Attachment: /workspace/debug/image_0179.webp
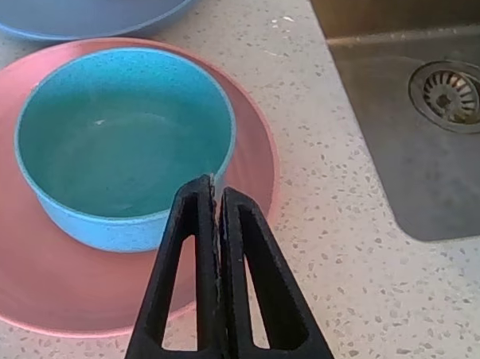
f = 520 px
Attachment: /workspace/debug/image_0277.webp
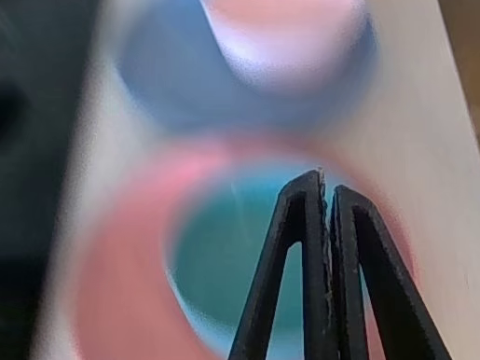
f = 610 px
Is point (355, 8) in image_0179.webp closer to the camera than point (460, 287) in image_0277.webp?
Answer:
no
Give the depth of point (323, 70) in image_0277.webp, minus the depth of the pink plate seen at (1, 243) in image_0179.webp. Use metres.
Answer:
0.188
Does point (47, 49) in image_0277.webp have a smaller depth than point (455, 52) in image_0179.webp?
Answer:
yes
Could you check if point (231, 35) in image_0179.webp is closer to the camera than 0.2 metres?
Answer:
no
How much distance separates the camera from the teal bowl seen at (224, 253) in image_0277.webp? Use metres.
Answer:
0.357
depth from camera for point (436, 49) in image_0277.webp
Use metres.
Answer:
0.490
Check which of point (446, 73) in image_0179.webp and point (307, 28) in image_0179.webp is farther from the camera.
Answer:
point (446, 73) in image_0179.webp
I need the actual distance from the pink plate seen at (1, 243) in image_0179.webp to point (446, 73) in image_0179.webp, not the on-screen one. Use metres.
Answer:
0.606
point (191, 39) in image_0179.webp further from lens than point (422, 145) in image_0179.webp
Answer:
no
